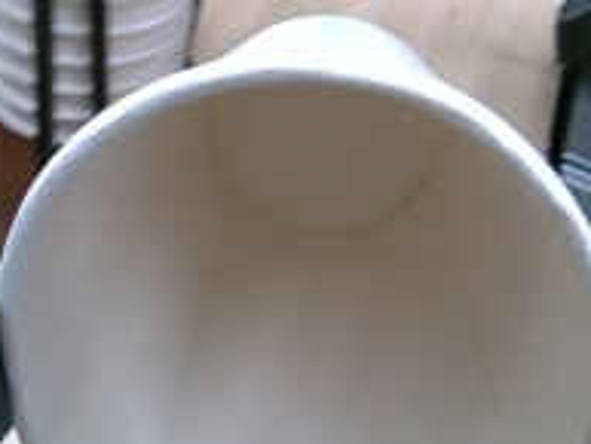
Depth reading at the spot at (x=81, y=381)? Reply in plain English.
About 0.092 m.
Depth reading at the spot at (x=59, y=182)? Reply in plain English.
About 0.073 m.
Depth reading at the spot at (x=307, y=387)? Reply in plain English.
About 0.127 m.
Depth reading at the spot at (x=87, y=313)? Reply in plain English.
About 0.096 m.
